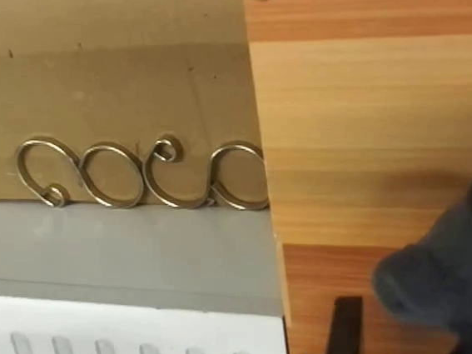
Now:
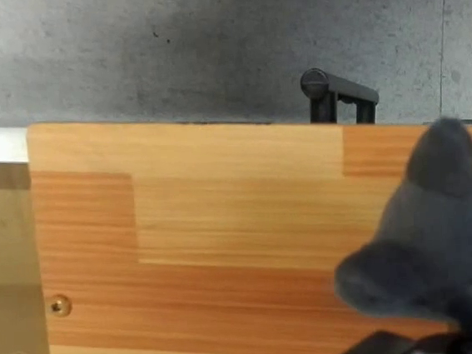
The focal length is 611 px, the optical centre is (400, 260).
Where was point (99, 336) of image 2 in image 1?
[316, 24]
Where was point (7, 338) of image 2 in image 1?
[155, 114]
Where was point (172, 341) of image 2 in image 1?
[416, 20]
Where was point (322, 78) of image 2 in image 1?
out of view
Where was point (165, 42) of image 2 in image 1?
out of view
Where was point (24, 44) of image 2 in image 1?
out of view
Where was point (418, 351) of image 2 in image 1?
on the gripper
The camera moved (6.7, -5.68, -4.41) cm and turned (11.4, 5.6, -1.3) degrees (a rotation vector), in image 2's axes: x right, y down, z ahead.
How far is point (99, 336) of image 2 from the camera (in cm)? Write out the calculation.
In image 1: (316, 24)
Lens distortion: small
Corrected for the turn = (316, 24) rotated by (-11.4, -5.6, 1.3) degrees = (264, 150)
Disparity in y = 150 - 336 = -186 px
Pixels from centre = 150 - 260 = -110 px
Depth = (focal length * move down - pixels from centre * move ahead) / disparity = (611 * (-5.68) - (-110) * (-4.41)) / (-186) = (-3470.48 - 485.1) / (-186) = -3955.58 / (-186) = 21.3 cm
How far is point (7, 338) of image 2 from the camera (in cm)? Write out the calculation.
In image 1: (155, 114)
Lens distortion: small
Corrected for the turn = (155, 114) rotated by (-11.4, -5.6, 1.3) degrees = (93, 228)
Disparity in y = 228 - 338 = -110 px
Pixels from centre = 228 - 260 = -32 px
Depth = (focal length * move down - pixels from centre * move ahead) / disparity = (611 * (-5.68) - (-32) * (-4.41)) / (-110) = (-3470.48 - 141.12) / (-110) = -3611.6 / (-110) = 32.8 cm
